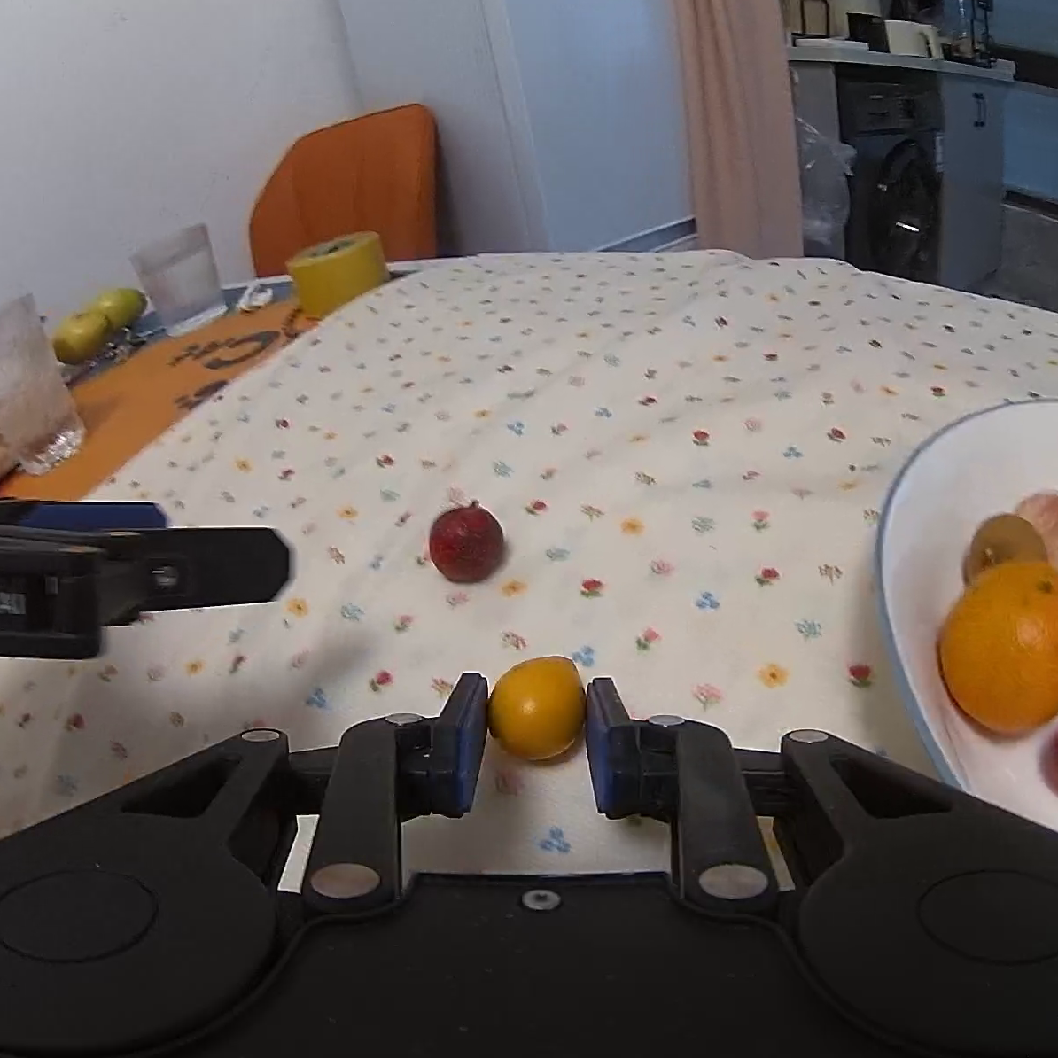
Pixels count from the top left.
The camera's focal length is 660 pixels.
How wide is the red fruit at (465, 537) where the fingers would close on it? Report lengths in cm.
2.5 cm
Which one is closer up, the small orange at (1016, 641) or the red fruit at (465, 537)?
the small orange
depth of the yellow tape roll
Report lengths in cm.
47.4 cm
